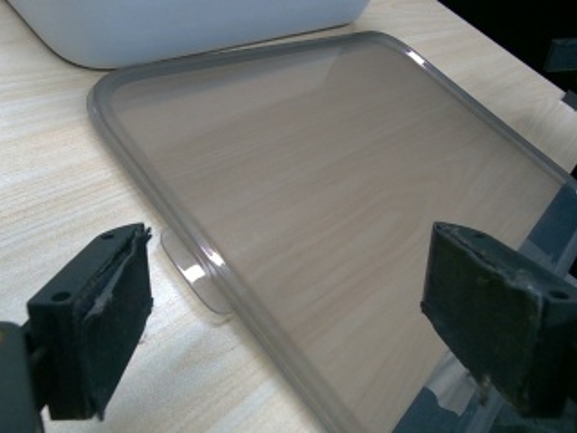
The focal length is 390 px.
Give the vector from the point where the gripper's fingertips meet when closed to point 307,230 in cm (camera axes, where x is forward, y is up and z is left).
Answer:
(8.3, 0.1, -0.8)

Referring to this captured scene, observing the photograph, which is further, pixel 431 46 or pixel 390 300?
pixel 431 46

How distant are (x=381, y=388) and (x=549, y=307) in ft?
0.356

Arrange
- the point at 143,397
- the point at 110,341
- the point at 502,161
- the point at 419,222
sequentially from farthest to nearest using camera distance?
the point at 502,161 → the point at 419,222 → the point at 143,397 → the point at 110,341

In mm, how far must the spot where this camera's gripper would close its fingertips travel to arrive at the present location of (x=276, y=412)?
66

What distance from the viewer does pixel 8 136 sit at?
0.524 ft

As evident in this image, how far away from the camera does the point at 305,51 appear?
1.030 feet

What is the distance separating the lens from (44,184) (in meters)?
0.153

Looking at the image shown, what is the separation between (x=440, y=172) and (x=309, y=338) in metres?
0.174

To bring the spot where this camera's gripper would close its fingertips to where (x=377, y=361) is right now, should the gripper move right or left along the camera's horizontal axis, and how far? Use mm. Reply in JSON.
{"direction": "right", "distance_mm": 37}

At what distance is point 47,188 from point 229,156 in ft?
0.291

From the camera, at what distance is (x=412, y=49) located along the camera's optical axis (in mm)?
391

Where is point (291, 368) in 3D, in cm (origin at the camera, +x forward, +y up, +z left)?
(14.9, -5.8, -0.1)

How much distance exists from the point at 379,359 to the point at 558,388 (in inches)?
4.05

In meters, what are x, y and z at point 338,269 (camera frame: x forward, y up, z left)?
(0.189, -0.025, -0.023)

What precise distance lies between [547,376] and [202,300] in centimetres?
11.3

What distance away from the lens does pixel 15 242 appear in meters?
0.135

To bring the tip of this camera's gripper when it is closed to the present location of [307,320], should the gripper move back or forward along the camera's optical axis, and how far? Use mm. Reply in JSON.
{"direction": "forward", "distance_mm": 51}

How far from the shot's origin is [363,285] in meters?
0.189

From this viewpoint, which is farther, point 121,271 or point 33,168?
point 33,168

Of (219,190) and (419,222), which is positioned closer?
(219,190)

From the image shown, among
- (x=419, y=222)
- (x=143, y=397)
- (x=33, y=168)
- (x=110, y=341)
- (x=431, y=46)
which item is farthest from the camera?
(x=431, y=46)

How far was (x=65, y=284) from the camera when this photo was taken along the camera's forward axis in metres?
0.066

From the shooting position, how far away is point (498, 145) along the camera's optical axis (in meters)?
0.344

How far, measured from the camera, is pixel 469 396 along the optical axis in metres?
0.175

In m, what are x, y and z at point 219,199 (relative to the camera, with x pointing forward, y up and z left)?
(0.185, 0.008, 0.033)

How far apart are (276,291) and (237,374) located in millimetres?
40
